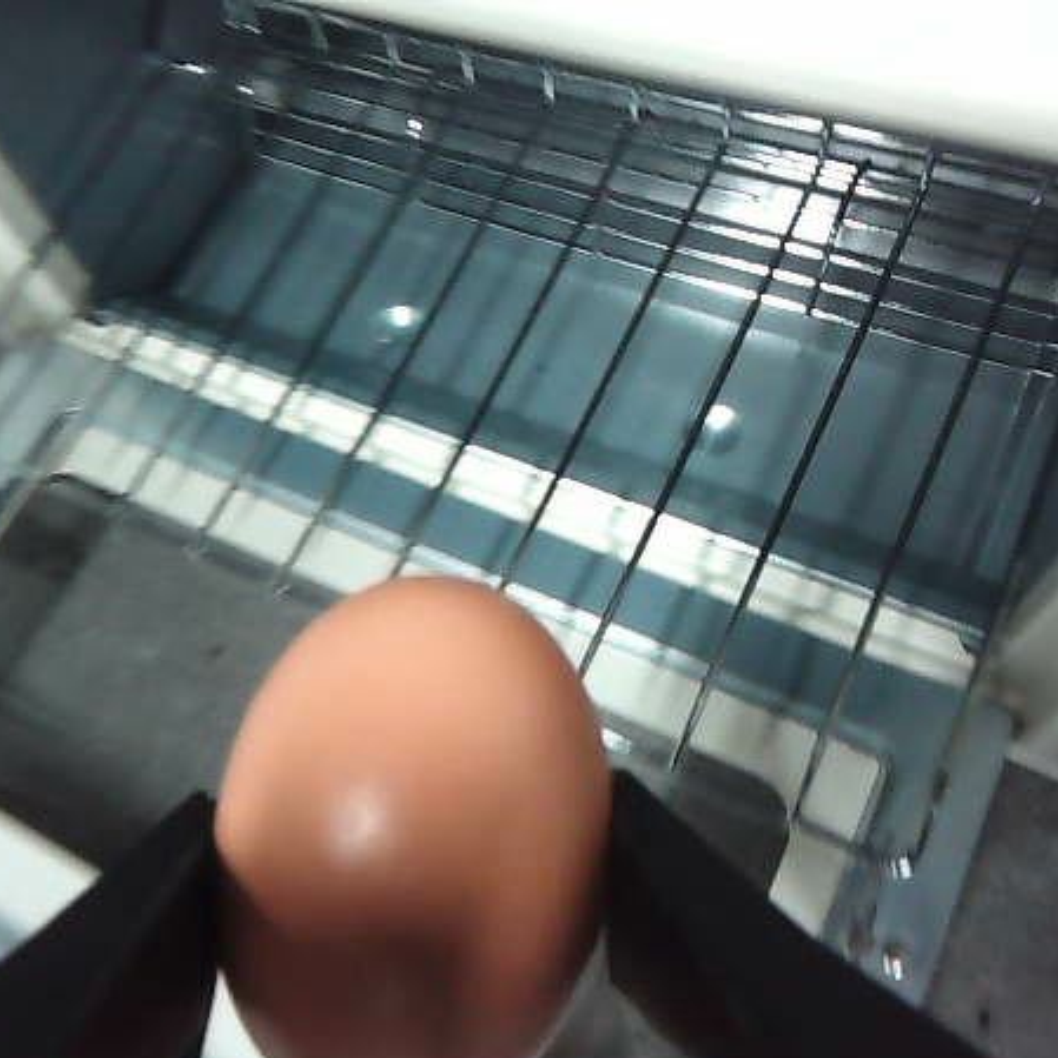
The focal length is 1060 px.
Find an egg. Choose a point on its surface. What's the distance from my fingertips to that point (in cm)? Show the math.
Where the fingertips would meet: pixel (413, 817), depth ≈ 12.3 cm
Egg: pixel (415, 795), depth ≈ 10.0 cm
Ahead = object depth − fingertip depth = 10.0 − 12.3 = -2.3 cm
Right of the fingertips ≈ 0.0 cm
Down from the fingertips ≈ -0.8 cm
Total distance = √(ahead² + right² + down²) = √((-2.3)² + 0.0² + (-0.8)²) = 2.4 cm
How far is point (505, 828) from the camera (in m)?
0.10
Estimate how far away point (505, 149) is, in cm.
33.9
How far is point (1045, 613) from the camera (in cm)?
19.8
